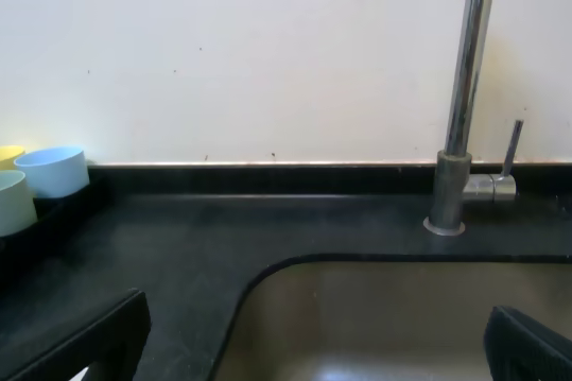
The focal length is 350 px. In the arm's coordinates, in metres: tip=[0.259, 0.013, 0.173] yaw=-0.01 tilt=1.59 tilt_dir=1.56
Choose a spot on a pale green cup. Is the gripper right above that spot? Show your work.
Pale green cup: at (0, 202)
Spot straight below the gripper: below the picture
Gap right in the picture ~ -0.358 m
Gap up in the picture ~ 0.256 m
Picture right, in the arm's axes = (cos(yaw), sin(yaw)) = (cos(-0.01), sin(-0.01)) = (1.000, -0.010)
Picture up, in the arm's axes = (-sin(yaw), cos(yaw)) = (0.010, 1.000)
Move = gap right * picture right + gap up * picture up = -0.358 * (1.000, -0.010) + 0.256 * (0.010, 1.000) = (-0.355, 0.260) m
New position = tip + move = (0.259, 0.013) + (-0.355, 0.260) = (-0.096, 0.273) m
Distance to move = sqrt((-0.355)**2 + 0.260**2) = 0.440 m
Lined up (within 0.02 m)? 0.440 >= 0.02, so no
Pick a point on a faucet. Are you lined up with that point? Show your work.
Faucet: at (462, 117)
Spot straight below the gripper: below the picture
Gap right in the picture ~ 0.153 m
Gap up in the picture ~ 0.311 m
Picture right, in the arm's axes = (cos(yaw), sin(yaw)) = (cos(-0.01), sin(-0.01)) = (1.000, -0.010)
Picture up, in the arm's axes = (-sin(yaw), cos(yaw)) = (0.010, 1.000)
Move = gap right * picture right + gap up * picture up = 0.153 * (1.000, -0.010) + 0.311 * (0.010, 1.000) = (0.156, 0.309) m
New position = tip + move = (0.259, 0.013) + (0.156, 0.309) = (0.415, 0.322) m
Distance to move = sqrt(0.156**2 + 0.309**2) = 0.346 m
Lined up (within 0.02 m)? 0.346 >= 0.02, so no
